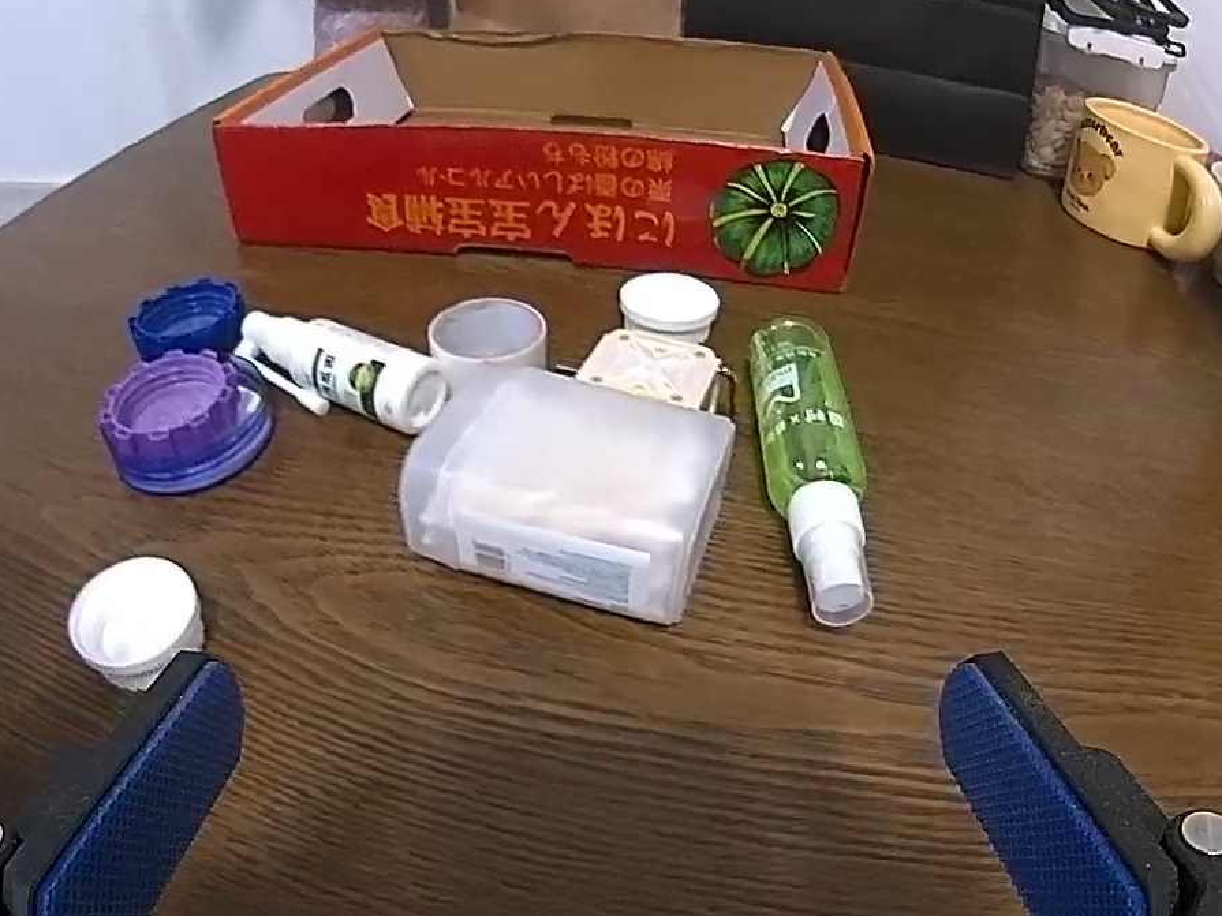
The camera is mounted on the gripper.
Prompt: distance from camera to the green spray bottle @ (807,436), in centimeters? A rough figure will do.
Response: Estimated at 25 centimeters.

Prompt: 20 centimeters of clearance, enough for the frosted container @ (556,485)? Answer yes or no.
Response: Yes

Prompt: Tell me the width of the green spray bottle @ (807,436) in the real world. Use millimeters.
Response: It's about 31 millimeters across.

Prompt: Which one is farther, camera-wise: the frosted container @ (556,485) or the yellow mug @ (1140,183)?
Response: I'd go with the yellow mug.

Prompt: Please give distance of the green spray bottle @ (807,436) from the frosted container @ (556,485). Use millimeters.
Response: About 84 millimeters apart.

